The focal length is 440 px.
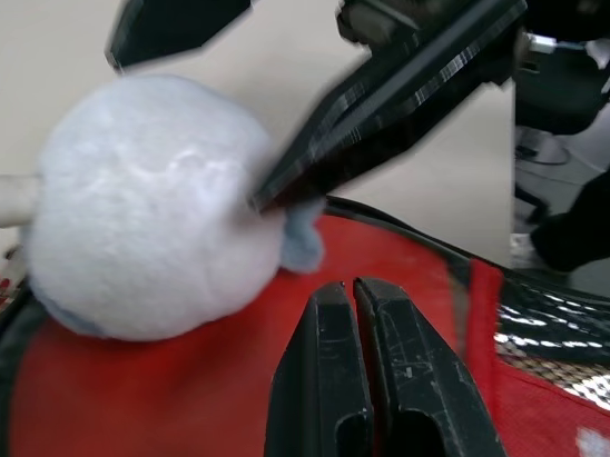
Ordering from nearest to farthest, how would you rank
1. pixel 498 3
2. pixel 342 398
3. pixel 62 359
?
pixel 342 398 → pixel 498 3 → pixel 62 359

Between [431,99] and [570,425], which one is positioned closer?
[431,99]

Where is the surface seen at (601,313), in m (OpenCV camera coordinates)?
(0.112, 0.032, 0.161)

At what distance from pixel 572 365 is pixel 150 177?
0.153 metres

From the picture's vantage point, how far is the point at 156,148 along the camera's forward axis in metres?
0.109

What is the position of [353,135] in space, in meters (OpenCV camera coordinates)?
(0.011, -0.021, 0.098)

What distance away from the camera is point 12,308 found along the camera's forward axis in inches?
5.35

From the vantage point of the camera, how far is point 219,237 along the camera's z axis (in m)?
0.115

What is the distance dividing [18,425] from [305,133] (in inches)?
4.51

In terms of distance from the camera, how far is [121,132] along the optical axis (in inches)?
4.28

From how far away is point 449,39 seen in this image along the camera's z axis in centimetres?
10.0

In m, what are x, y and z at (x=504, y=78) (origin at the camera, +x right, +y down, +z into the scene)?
(0.052, -0.039, 0.113)

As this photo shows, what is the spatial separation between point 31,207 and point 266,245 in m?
0.060

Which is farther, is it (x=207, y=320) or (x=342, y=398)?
(x=207, y=320)

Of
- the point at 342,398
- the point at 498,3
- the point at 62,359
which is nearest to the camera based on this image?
the point at 342,398

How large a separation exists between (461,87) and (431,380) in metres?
0.072

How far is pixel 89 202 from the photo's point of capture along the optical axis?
0.104 metres

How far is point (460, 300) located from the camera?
0.168 metres

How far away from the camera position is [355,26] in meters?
0.147

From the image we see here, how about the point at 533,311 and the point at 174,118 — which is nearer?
the point at 174,118

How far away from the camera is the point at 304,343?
0.236 feet

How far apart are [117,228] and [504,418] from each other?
0.130 meters

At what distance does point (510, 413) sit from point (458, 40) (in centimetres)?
11.5
